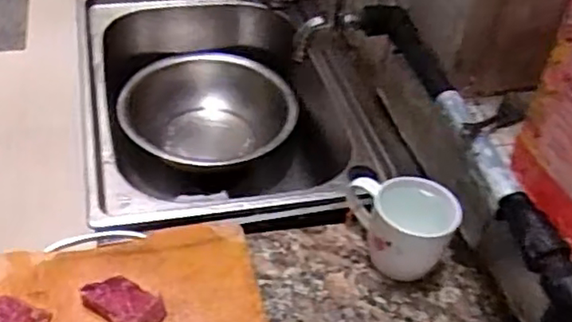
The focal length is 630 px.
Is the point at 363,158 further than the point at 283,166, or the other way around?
the point at 283,166

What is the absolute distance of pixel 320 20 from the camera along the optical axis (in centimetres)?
73.9

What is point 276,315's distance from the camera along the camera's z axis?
0.594 meters

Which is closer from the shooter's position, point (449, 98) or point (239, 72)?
point (449, 98)

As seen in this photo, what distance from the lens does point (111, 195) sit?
710 mm

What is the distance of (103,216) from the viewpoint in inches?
26.45

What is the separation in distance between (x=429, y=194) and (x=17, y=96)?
159.8cm

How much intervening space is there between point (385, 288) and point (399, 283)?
16 mm

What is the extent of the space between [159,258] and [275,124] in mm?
477

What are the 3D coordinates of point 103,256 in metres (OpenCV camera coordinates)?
(-0.179, 0.093, 0.602)

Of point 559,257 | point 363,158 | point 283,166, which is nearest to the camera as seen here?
point 559,257

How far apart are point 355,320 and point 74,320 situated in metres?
0.262

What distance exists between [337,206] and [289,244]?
3.46 inches

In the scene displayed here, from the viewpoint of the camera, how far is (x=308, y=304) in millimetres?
605

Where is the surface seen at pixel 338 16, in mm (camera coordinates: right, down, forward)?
(60, -166, 740)

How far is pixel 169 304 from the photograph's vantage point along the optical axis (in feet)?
1.867

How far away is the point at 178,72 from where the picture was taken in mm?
1074

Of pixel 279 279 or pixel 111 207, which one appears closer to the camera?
pixel 279 279

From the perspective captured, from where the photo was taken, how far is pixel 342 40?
935mm

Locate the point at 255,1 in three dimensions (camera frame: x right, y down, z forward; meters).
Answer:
(-0.052, -0.262, 1.053)

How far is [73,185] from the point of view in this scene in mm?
1761

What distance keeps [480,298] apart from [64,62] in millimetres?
1650

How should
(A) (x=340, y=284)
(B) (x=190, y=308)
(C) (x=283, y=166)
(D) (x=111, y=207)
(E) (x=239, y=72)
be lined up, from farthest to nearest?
(E) (x=239, y=72)
(C) (x=283, y=166)
(D) (x=111, y=207)
(A) (x=340, y=284)
(B) (x=190, y=308)
